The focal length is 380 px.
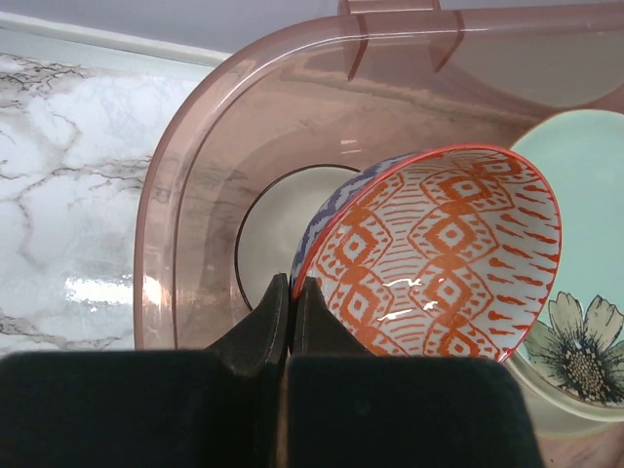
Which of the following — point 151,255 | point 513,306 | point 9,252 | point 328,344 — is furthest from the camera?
point 9,252

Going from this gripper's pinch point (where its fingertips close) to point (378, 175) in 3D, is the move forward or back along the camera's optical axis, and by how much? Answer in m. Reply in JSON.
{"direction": "back", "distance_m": 0.025}

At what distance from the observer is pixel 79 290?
266 mm

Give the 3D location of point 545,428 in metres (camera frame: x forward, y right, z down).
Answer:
(0.282, 0.172, 0.142)

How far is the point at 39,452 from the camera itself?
29mm

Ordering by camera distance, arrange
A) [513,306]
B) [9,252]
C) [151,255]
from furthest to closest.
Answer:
[9,252] > [513,306] > [151,255]

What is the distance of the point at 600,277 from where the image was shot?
10.23 inches

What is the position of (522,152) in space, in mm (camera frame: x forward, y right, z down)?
(251, 137, -57)

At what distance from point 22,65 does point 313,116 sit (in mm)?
216

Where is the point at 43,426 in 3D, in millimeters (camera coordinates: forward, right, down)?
(30, -21, 15)

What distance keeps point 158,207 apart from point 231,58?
6.1cm

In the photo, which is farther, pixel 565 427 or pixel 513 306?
pixel 565 427

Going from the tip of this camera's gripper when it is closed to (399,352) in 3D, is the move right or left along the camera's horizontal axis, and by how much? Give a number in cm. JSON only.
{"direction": "right", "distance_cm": 4.7}

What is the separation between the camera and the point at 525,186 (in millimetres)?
149

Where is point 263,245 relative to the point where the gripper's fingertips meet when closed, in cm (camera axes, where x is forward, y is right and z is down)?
(8.4, -2.5, -1.5)

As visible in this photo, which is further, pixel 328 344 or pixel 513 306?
pixel 513 306

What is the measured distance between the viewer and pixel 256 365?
6.9cm

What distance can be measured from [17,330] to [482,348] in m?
0.29

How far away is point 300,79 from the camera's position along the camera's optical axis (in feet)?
0.52

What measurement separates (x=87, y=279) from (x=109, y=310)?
0.03 m

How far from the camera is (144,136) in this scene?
0.935ft

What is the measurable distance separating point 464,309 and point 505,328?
0.02 meters

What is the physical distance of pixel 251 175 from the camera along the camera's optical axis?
29.5 cm

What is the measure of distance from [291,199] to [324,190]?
22mm

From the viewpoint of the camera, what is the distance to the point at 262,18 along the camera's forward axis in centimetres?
26.8

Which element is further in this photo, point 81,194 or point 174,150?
point 81,194

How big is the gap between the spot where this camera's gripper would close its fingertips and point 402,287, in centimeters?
6.5
